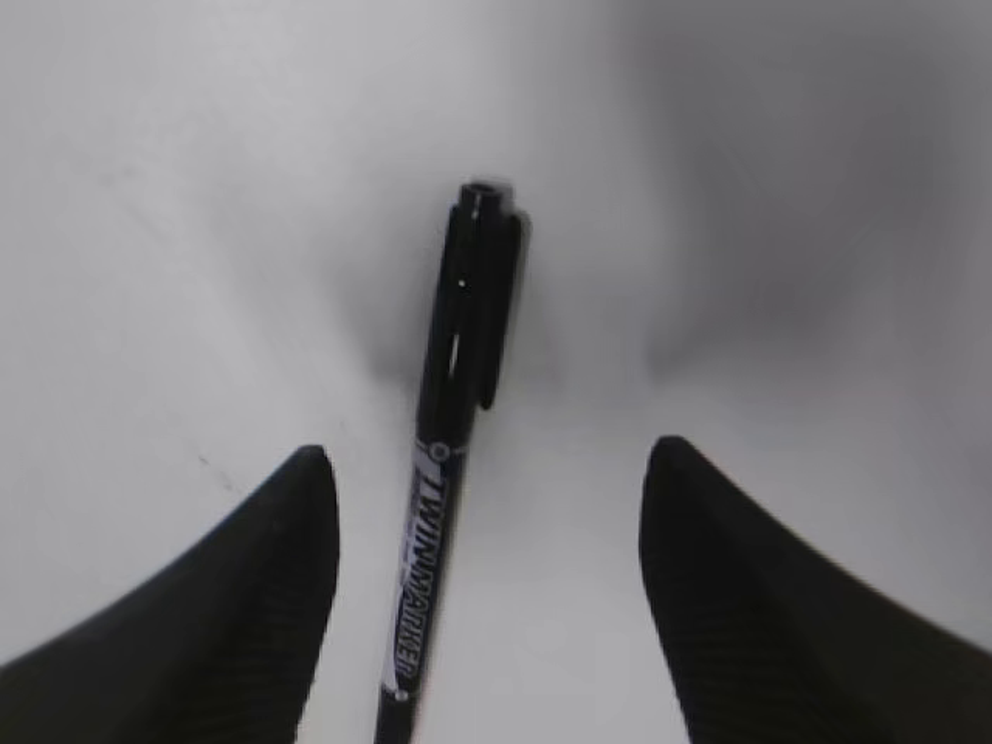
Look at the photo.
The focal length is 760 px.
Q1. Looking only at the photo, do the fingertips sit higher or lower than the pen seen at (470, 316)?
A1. The fingertips are lower in the photo.

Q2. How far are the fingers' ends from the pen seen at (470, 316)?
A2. Around 3.2 cm to the pen seen at (470, 316).

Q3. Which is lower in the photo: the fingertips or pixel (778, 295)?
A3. The fingertips are lower in the photo.

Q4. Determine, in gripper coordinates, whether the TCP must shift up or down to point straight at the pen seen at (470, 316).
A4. The gripper should go up.

